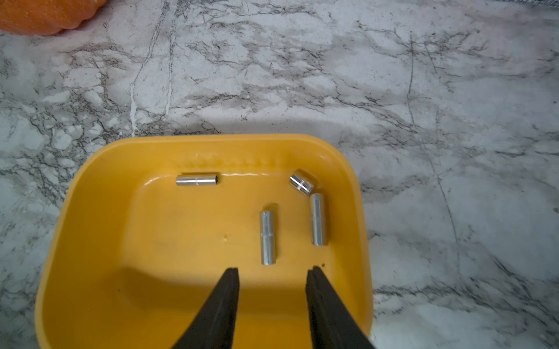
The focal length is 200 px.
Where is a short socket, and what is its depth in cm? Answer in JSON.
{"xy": [300, 181], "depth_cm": 20.7}
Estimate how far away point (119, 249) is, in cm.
20.5
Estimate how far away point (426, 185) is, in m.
0.21
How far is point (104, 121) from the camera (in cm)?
26.5
